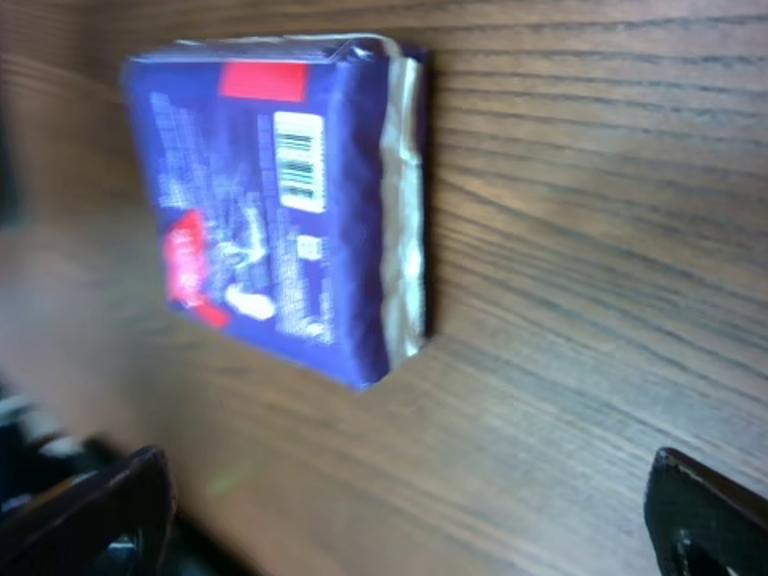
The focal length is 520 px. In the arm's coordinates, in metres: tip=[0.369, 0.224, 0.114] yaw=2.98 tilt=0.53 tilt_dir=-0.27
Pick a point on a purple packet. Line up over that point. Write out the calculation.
Purple packet: at (280, 119)
Going straight down, the gripper lands at: (575, 274)
Gap right in the picture ≈ -0.092 m
Gap up in the picture ≈ 0.056 m
Picture right, in the arm's axes = (cos(yaw), sin(yaw)) = (cos(2.98), sin(2.98)) = (-0.987, 0.161)
Picture up, in the arm's axes = (-sin(yaw), cos(yaw)) = (-0.161, -0.987)
Move = gap right * picture right + gap up * picture up = -0.092 * (-0.987, 0.161) + 0.056 * (-0.161, -0.987) = (0.082, -0.070) m
Target = tip + move = (0.369, 0.224) + (0.082, -0.070) = (0.451, 0.154) m
Length of the move = sqrt(0.082^2 + (-0.070)^2) = 0.108 m
Lined up before moving (within 0.02 m)? 0.108 >= 0.02, so no
